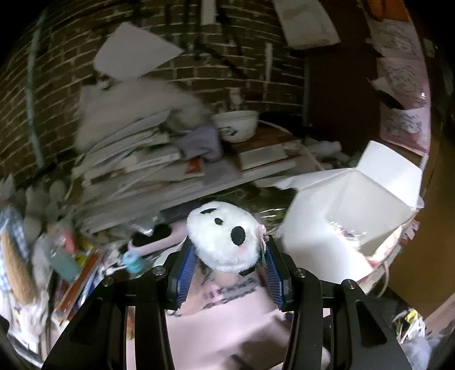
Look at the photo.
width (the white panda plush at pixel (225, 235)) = 1.9 inches
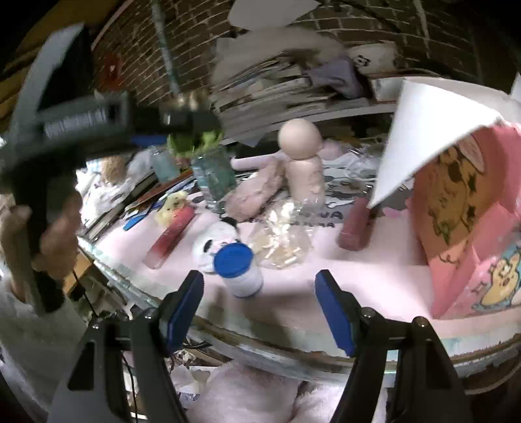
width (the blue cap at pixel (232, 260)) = 1.2 inches
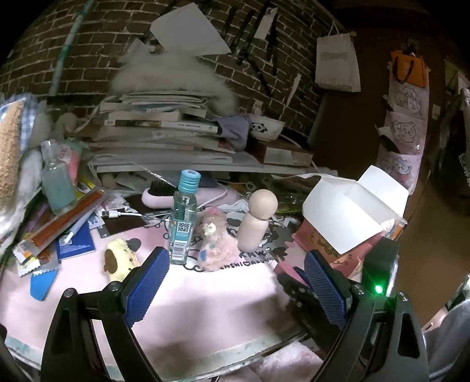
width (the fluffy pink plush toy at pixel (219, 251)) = 1.7 inches
